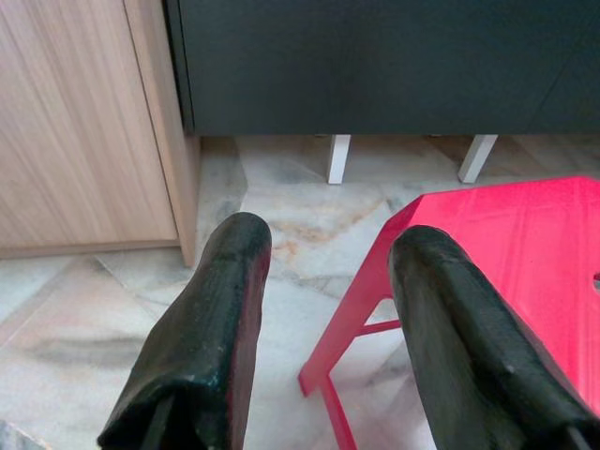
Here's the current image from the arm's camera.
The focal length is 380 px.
What distance separates the surface at 267,43 from the surface at 162,60 in cm?
18.3cm
What distance separates the surface at 356,217 from the surface at 476,296 in cm?
89.2cm
What distance separates the surface at 179,54 from the surface at 337,336 in cm?
52.4cm
Looking at this photo, what's the depth of the surface at 476,296 in cm?
6.9cm
So how far away from us is the surface at 356,217 in this picture in cm?
95.4cm
Depth to the surface at 179,54, please. Give it in cm.
65.0cm
Which is closer to where the photo was taken from, the surface at 337,336 or the surface at 384,363?
the surface at 337,336
I'd like the distance from the camera to the surface at 267,43. Give it in cm.
66.0cm
